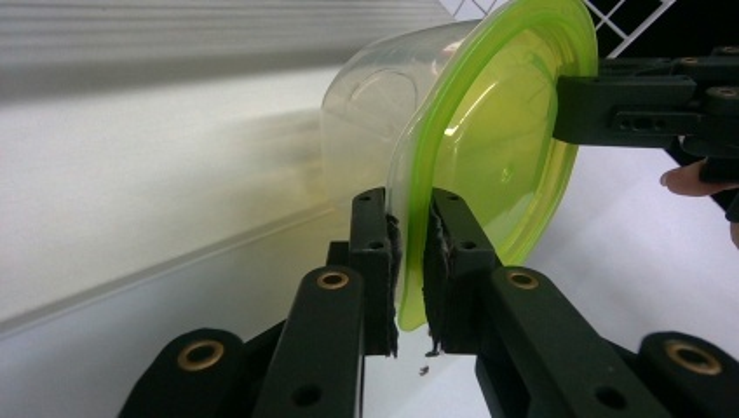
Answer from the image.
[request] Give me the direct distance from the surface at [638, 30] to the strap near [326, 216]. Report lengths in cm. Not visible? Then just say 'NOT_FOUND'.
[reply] NOT_FOUND
